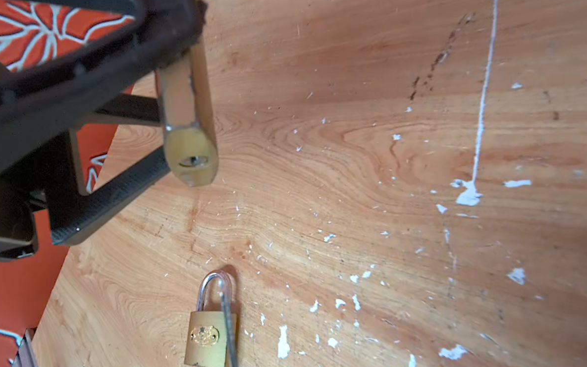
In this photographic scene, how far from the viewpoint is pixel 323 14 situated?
1.073 feet

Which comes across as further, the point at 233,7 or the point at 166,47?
the point at 233,7

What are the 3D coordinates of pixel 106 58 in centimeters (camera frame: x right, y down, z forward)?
(-4.5, -2.8, 7.6)

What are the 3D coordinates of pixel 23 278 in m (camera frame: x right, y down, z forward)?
(-0.480, 0.156, 0.515)

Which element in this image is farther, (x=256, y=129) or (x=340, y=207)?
(x=256, y=129)

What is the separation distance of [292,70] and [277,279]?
184 mm

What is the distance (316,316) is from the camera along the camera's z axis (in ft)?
0.709

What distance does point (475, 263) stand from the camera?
18.0cm

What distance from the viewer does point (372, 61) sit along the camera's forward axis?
0.890 ft

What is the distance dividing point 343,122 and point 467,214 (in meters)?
0.109

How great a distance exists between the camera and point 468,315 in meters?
0.173

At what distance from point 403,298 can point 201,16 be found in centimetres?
16.8

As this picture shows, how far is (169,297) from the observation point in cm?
31.3

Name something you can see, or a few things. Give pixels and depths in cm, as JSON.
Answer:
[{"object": "held key", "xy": [230, 336], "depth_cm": 23.7}]

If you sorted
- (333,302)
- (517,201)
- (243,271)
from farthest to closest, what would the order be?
(243,271), (333,302), (517,201)

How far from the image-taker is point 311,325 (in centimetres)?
21.6

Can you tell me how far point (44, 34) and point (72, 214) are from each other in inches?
22.28

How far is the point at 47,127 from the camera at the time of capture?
0.069m
